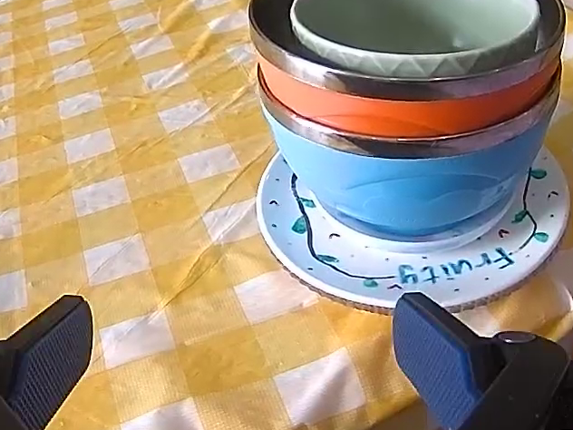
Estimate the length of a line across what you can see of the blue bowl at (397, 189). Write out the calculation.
Real span: about 9.8 cm
Opposite edges: (288, 163), (535, 156)
Apparent span = sqrt((535 - 288)^2 + (163 - 156)^2) = 247 px
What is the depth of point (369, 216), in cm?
26.2
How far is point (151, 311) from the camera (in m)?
0.298
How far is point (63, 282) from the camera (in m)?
0.321
